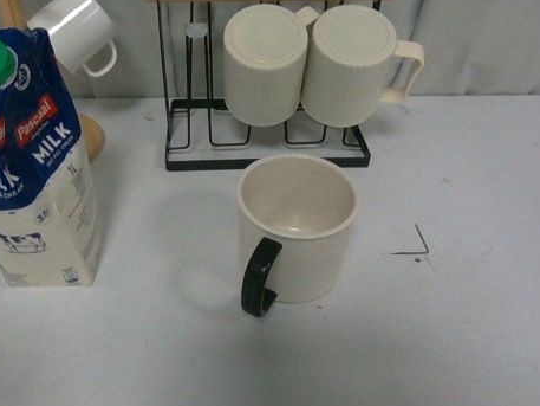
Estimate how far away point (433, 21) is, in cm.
53.6
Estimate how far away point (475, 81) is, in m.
0.606
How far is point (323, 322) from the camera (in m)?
0.370
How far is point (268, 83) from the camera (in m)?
0.414
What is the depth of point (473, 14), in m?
0.525
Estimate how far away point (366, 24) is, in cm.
45.5
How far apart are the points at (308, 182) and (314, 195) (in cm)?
1.2
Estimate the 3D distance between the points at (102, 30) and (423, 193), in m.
0.388
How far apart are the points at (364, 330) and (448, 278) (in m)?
0.096
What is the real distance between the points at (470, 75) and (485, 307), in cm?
35.1
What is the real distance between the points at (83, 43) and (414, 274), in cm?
38.9
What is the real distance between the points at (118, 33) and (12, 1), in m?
0.110
